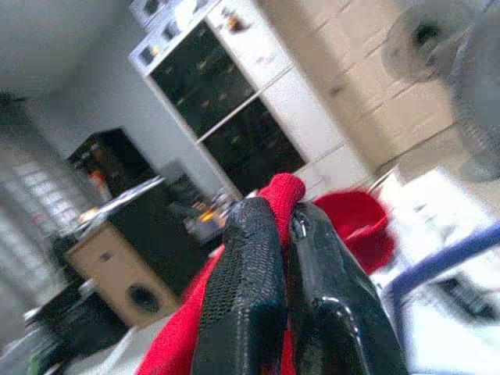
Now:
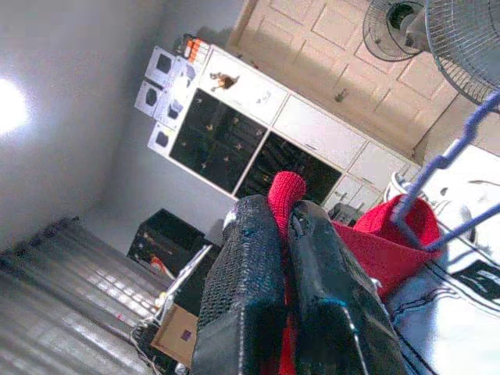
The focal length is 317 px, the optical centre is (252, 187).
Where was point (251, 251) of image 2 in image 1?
on the gripper
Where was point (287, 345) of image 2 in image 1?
on the gripper
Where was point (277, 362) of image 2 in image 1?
on the gripper
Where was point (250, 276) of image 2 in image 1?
on the gripper
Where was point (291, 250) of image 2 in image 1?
on the gripper
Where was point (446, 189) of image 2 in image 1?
[422, 210]
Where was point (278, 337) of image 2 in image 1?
on the gripper
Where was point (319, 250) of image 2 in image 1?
on the gripper
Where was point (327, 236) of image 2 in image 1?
on the gripper
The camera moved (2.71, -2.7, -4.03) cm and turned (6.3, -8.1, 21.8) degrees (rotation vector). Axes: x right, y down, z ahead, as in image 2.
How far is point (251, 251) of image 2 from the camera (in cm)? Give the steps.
Match in image 1: it moves with the camera, so can't triangulate
Estimated depth ≈ 6.5 cm
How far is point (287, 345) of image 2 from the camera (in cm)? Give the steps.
Match in image 1: it moves with the camera, so can't triangulate
Estimated depth ≈ 6.5 cm
